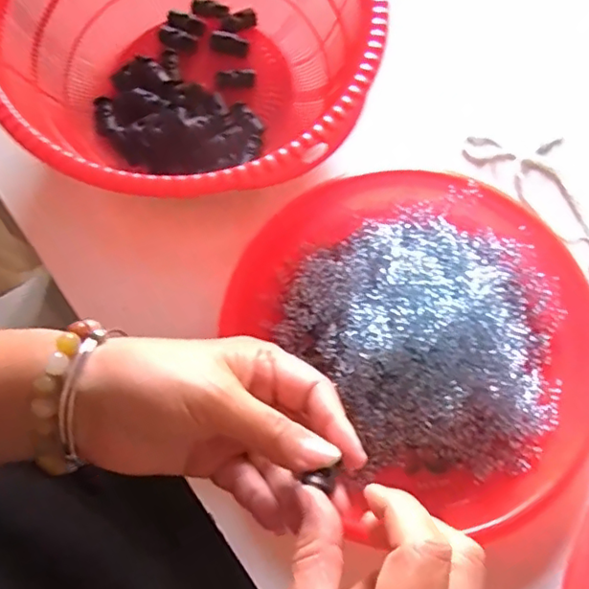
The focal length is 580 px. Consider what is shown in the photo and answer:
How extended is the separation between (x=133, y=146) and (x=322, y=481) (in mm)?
251

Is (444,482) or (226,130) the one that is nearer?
(444,482)

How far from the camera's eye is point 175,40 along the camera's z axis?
0.413m

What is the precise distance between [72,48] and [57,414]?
0.915 ft

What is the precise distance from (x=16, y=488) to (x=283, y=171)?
228 millimetres

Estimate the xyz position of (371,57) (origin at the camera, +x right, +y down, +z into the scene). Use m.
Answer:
(0.044, -0.134, 0.331)

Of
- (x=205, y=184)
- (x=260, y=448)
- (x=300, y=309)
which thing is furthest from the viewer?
(x=300, y=309)

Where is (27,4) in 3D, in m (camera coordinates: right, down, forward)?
(-0.166, -0.180, 0.370)

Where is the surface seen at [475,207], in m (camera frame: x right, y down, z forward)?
(0.117, -0.056, 0.371)

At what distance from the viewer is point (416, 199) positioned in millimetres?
375

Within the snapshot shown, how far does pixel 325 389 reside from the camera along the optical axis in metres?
0.270

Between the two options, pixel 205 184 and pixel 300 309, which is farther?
pixel 300 309

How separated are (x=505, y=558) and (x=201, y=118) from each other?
323mm

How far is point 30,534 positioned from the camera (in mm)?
332

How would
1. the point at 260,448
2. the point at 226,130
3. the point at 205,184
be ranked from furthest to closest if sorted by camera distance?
the point at 226,130 → the point at 205,184 → the point at 260,448

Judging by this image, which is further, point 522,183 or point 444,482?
point 522,183

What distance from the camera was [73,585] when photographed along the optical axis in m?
0.338

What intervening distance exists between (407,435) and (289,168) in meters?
0.165

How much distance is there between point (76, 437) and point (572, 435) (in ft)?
0.889

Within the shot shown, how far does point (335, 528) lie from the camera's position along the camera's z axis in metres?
0.229

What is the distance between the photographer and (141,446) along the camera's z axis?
26.6cm

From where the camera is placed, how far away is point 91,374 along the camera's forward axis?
25.0 centimetres

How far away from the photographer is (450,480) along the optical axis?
0.341 metres
